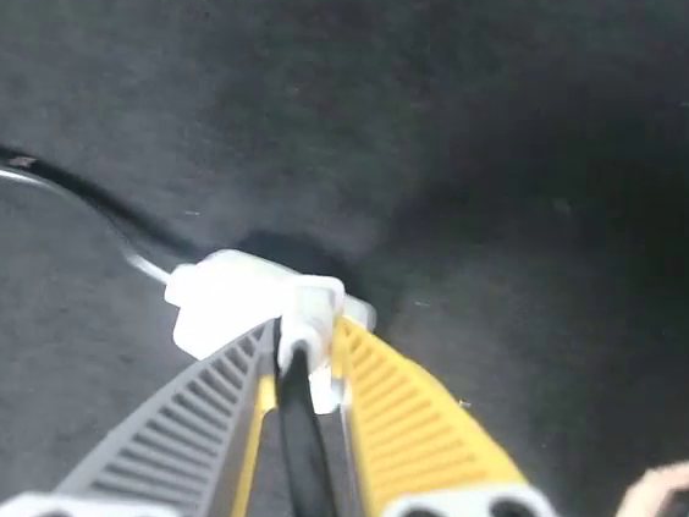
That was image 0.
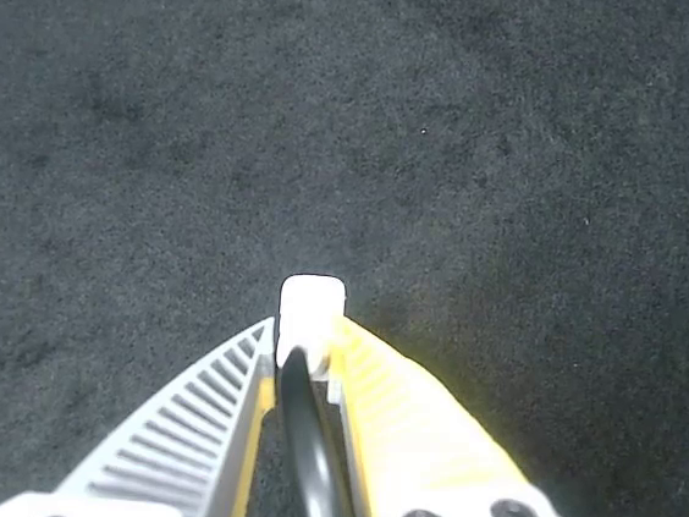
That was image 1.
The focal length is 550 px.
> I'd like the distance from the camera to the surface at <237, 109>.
The depth is 18.2 centimeters.
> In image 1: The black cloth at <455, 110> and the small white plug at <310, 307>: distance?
Straight line: 9.6 centimeters.
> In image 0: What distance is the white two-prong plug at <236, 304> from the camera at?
14.9 centimeters or so.
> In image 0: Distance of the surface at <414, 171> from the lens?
The camera is 14.1 centimeters from the surface at <414, 171>.
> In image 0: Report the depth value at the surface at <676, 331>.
14.3 centimeters from the camera.
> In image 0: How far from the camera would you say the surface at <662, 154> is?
Close to 13.2 centimeters.
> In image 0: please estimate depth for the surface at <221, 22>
Around 13.7 centimeters.
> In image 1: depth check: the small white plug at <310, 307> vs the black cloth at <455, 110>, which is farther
The black cloth.
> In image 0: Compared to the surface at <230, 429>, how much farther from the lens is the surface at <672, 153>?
The surface at <672, 153> sits 3.8 centimeters further back.
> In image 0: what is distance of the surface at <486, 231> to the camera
Depth: 14.3 centimeters.
